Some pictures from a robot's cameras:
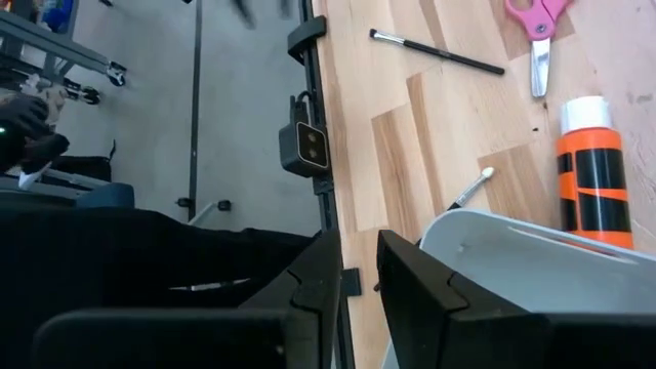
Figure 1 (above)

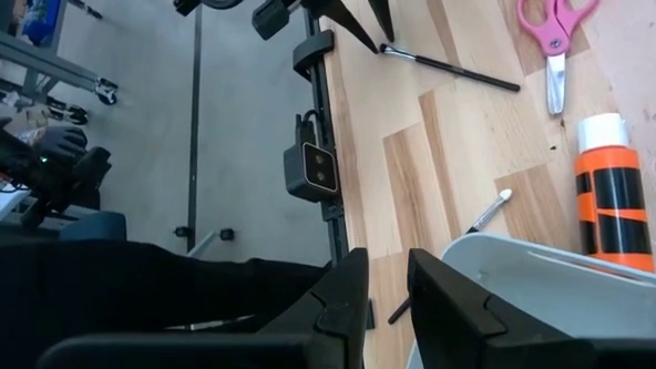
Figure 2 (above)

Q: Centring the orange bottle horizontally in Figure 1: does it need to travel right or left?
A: left
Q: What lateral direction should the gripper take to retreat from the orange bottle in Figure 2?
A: left
